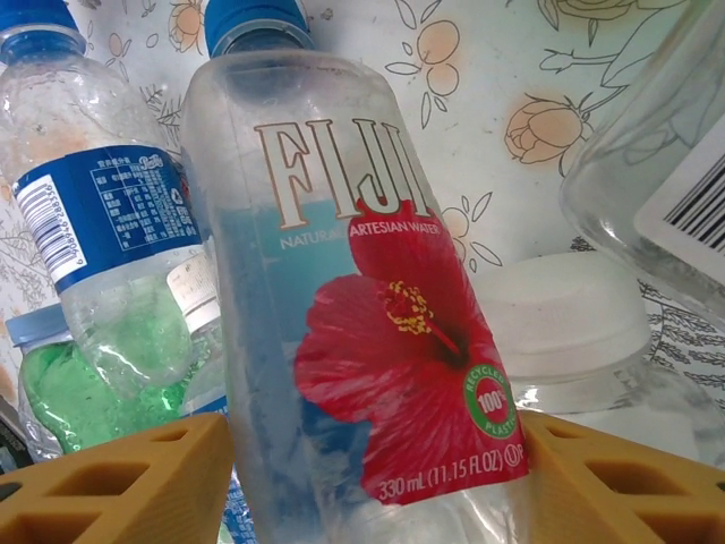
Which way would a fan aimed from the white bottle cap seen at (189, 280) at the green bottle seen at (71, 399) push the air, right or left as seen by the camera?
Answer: left
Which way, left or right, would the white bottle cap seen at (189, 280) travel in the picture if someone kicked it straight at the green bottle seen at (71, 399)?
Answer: left
